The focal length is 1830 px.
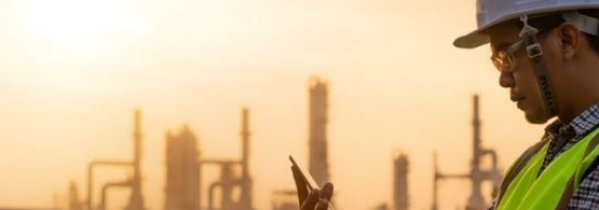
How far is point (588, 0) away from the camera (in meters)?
4.02

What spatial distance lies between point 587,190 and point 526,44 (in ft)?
1.38

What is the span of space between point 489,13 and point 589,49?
0.84ft

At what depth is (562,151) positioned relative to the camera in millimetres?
4030

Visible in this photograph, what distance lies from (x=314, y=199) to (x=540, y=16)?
72cm

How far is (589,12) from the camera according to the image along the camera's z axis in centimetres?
405

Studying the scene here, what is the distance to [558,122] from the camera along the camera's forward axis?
418cm

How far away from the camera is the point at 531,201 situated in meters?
3.88

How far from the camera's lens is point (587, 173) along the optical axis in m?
3.73

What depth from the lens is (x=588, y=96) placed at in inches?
157

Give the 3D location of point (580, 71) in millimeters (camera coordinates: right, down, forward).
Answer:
(610, -73, 3966)

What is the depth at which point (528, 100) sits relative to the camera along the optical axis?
13.1 feet

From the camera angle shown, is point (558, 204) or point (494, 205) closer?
point (558, 204)

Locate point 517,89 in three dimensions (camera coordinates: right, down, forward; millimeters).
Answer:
(476, -33, 3988)

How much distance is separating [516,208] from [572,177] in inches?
13.1

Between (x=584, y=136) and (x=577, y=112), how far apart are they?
0.09m

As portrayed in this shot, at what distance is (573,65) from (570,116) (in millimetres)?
139

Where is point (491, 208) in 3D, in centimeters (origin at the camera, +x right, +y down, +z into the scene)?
(49, 26, 466)

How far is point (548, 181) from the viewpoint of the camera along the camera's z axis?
3869mm

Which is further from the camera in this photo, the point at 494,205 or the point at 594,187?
the point at 494,205
